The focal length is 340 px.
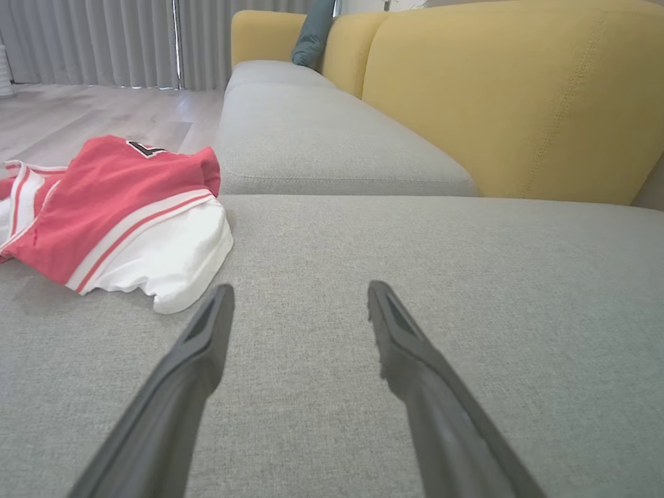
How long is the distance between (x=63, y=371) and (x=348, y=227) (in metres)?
0.286

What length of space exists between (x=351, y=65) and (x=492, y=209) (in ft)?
4.937

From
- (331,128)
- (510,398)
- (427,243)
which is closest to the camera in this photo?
(510,398)

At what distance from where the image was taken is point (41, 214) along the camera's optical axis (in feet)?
0.790

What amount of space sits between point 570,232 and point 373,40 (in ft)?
4.454

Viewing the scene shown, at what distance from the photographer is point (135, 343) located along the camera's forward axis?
0.707 ft

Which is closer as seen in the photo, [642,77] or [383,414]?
[383,414]

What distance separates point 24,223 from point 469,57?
0.950 meters

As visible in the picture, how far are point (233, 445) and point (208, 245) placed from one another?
16.1cm

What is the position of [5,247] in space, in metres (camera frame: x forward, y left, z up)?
(0.223, 0.241, 0.002)

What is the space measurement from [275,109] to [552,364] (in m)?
0.918

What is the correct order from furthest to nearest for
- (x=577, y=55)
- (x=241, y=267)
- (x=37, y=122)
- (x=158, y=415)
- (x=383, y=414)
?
(x=37, y=122)
(x=577, y=55)
(x=241, y=267)
(x=383, y=414)
(x=158, y=415)

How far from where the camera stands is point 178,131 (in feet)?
6.546

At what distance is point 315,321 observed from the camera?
0.251 meters

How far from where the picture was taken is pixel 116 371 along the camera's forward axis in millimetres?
197

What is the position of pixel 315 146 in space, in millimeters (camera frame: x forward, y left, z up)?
(713, 35, 214)

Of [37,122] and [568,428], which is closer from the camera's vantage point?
[568,428]

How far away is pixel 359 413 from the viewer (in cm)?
19.9

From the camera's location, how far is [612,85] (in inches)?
24.08

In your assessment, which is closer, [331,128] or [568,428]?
[568,428]

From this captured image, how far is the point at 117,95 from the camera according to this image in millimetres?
2765

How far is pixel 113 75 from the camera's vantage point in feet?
10.118

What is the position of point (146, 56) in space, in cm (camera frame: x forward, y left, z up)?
(308.5, 175.4, 184.0)
